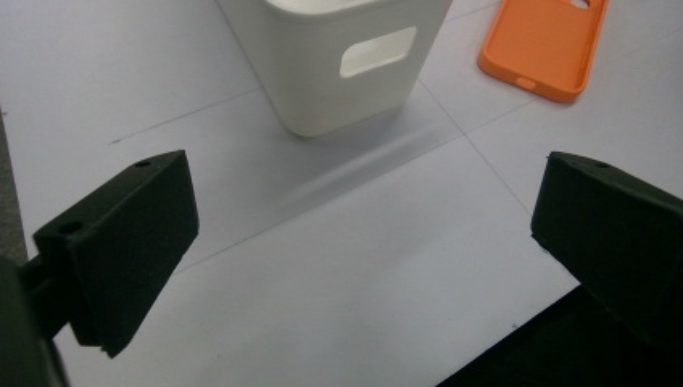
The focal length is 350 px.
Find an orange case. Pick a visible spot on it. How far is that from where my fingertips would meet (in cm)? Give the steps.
Where the fingertips would meet: pixel (357, 178), depth ~ 10.8 cm
Orange case: pixel (543, 33), depth ~ 27.1 cm
Ahead = object depth - fingertip depth = 27.1 - 10.8 = 16.3 cm
Right of the fingertips ~ 15.3 cm
Down from the fingertips ~ -12.1 cm
Total distance = sqrt(ahead**2 + right**2 + down**2) = sqrt(16.3**2 + 15.3**2 + (-12.1)**2) = 25.4 cm
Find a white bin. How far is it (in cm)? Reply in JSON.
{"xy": [337, 52], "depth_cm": 15.2}
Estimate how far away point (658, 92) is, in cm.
25.5
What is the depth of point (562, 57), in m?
0.261
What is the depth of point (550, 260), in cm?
19.3
